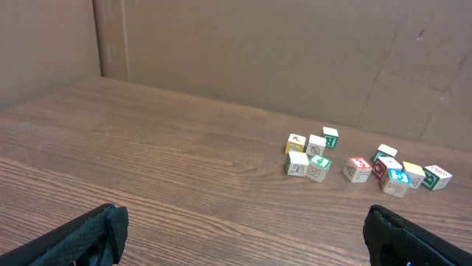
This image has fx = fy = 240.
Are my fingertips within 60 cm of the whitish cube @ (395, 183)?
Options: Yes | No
Yes
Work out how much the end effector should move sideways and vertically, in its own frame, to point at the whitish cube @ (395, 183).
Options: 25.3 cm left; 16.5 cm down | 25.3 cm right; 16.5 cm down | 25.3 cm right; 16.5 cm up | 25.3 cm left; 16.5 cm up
25.3 cm right; 16.5 cm down
